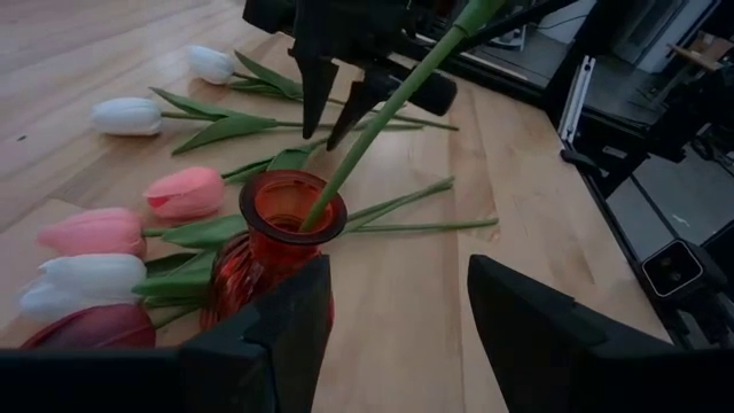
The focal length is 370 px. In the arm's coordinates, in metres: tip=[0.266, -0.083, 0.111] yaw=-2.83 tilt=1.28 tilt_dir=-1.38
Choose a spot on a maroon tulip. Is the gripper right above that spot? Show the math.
Maroon tulip: pixel (108, 326)
Going straight down, the gripper lands: below the image
Error right in the image ~ -0.095 m
Error up in the image ~ 0.019 m
Image right, in the arm's axes = (cos(yaw), sin(yaw)) = (cos(-2.83), sin(-2.83)) = (-0.952, -0.307)
Image up, in the arm's axes = (-sin(yaw), cos(yaw)) = (0.307, -0.952)
Move = error right * image right + error up * image up = -0.095 * (-0.952, -0.307) + 0.019 * (0.307, -0.952) = (0.096, 0.011) m
Target = tip + move = (0.266, -0.083) + (0.096, 0.011) = (0.362, -0.072) m
Distance to move = sqrt(0.096**2 + 0.011**2) = 0.097 m
Lined up (within 0.02 m)? 0.097 >= 0.02, so no
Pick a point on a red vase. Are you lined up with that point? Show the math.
Red vase: pixel (264, 256)
Going straight down, the gripper lands: below the image
Error right in the image ~ -0.040 m
Error up in the image ~ 0.020 m
Image right, in the arm's axes = (cos(yaw), sin(yaw)) = (cos(-2.83), sin(-2.83)) = (-0.952, -0.307)
Image up, in the arm's axes = (-sin(yaw), cos(yaw)) = (0.307, -0.952)
Move = error right * image right + error up * image up = -0.040 * (-0.952, -0.307) + 0.020 * (0.307, -0.952) = (0.044, -0.007) m
Target = tip + move = (0.266, -0.083) + (0.044, -0.007) = (0.310, -0.090) m
Distance to move = sqrt(0.044**2 + (-0.007)**2) = 0.045 m
Lined up (within 0.02 m)? 0.045 >= 0.02, so no
